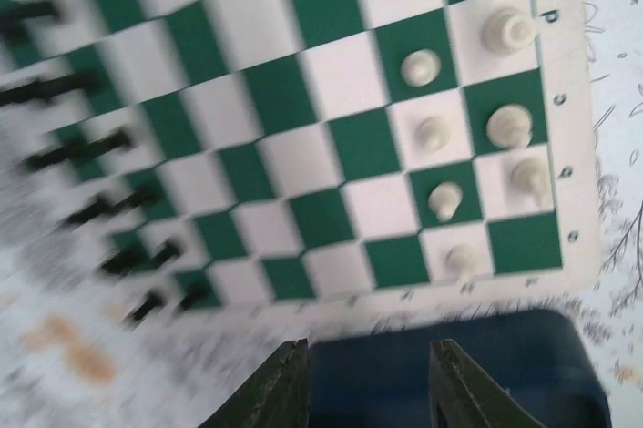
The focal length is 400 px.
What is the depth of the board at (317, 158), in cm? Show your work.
Actual size: about 29.5 cm
Edges: (94, 158), (595, 158)
Apparent size = 595 - 94 = 501 px
Depth = focal length * actual size / apparent size = 400 * 29.5 / 501 = 23.6 cm
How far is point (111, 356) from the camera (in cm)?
33.7
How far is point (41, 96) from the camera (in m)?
0.23
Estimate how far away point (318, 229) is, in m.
0.24
